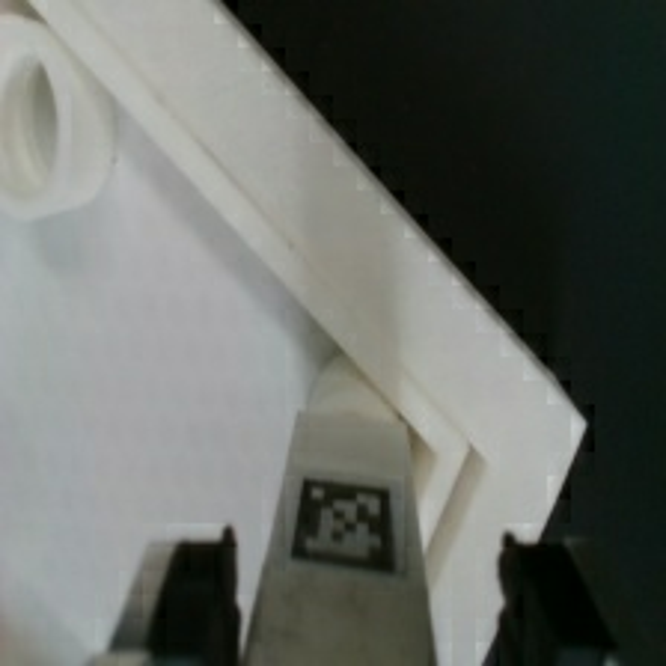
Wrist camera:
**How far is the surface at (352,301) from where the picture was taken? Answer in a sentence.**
From where the picture was taken, the surface at (352,301) is about 5.1 inches away.

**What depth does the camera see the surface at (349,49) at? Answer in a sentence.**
The scene depth at the surface at (349,49) is 5.8 inches.

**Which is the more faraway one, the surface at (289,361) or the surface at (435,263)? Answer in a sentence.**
Looking at the surface at (289,361) and the surface at (435,263), the one further back is the surface at (289,361).

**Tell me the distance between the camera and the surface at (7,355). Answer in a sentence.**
The camera is separated from the surface at (7,355) by 6.7 inches.

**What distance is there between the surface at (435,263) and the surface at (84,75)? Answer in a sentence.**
The estimated distance from the surface at (84,75) to the surface at (435,263) is 4.1 inches.

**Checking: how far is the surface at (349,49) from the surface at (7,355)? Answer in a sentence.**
Going straight from the surface at (349,49) to the surface at (7,355) covers 5.4 inches.

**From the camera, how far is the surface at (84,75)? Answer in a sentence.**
From where the picture was taken, the surface at (84,75) is about 5.3 inches away.

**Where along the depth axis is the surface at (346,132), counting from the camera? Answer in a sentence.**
Seen from the camera, the surface at (346,132) lies at a depth of 5.9 inches.

